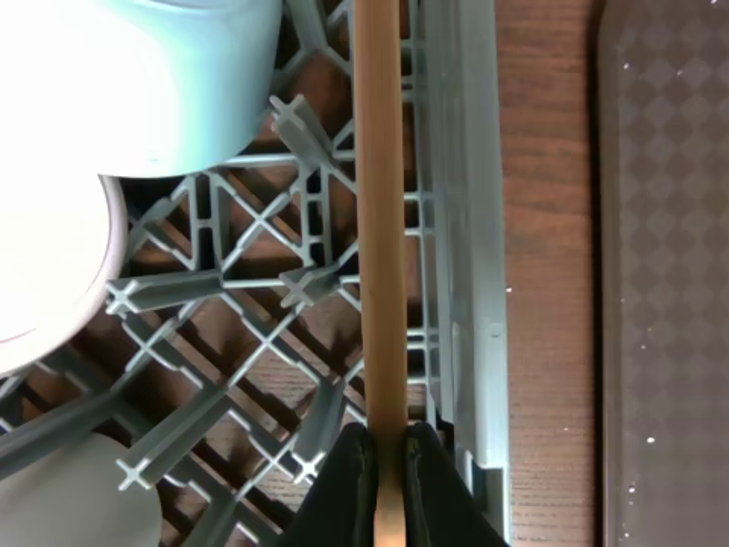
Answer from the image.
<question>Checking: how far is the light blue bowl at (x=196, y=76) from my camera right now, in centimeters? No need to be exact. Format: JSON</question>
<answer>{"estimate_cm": 15}</answer>
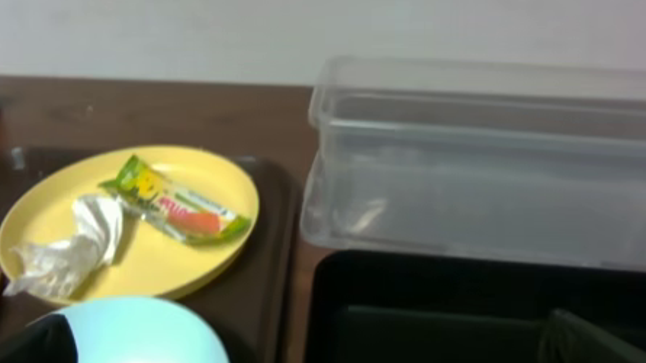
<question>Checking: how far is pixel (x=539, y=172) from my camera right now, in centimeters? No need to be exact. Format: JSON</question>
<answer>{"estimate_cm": 32}</answer>
